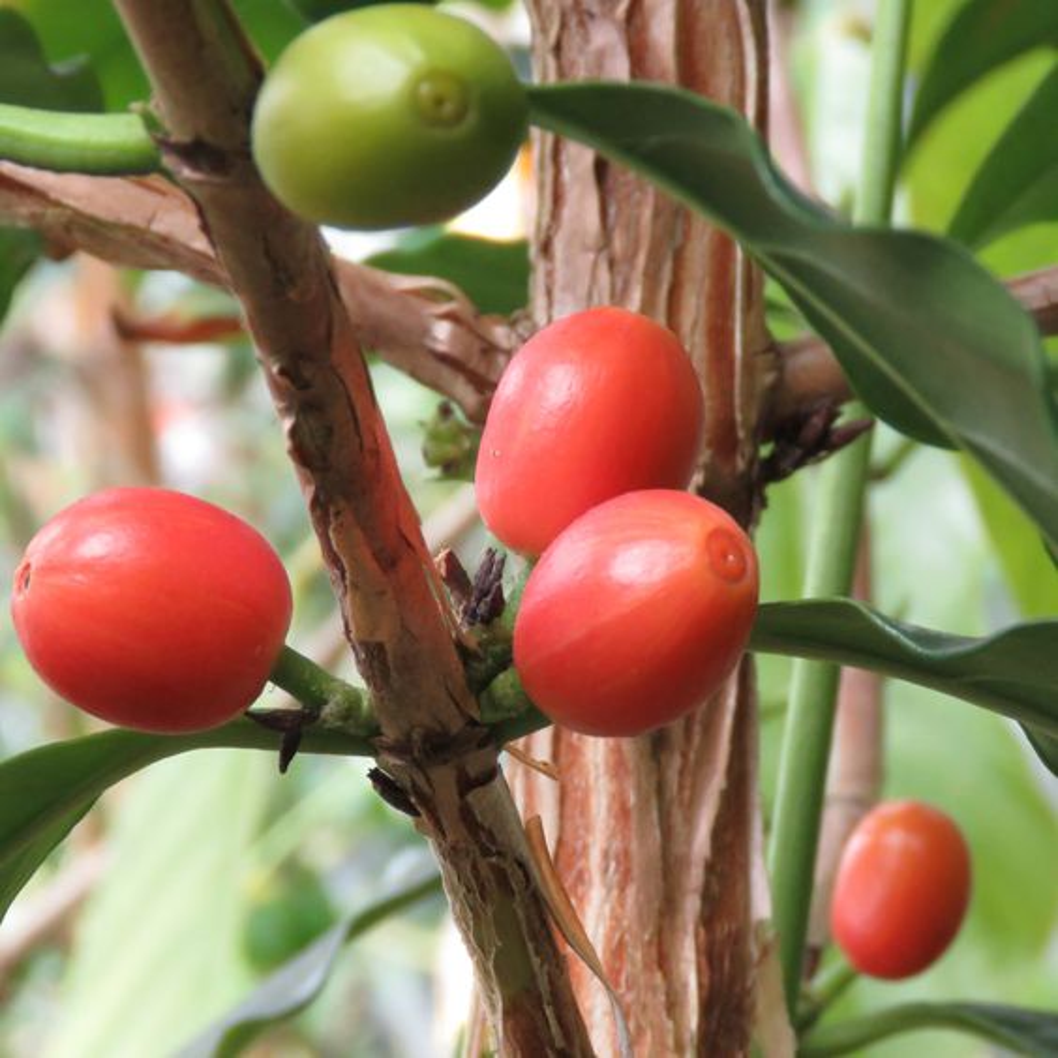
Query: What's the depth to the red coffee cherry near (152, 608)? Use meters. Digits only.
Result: 0.14
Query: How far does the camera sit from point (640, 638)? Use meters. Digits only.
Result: 0.14
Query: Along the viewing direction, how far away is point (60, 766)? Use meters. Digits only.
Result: 0.16
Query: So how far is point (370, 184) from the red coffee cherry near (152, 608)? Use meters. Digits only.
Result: 0.03
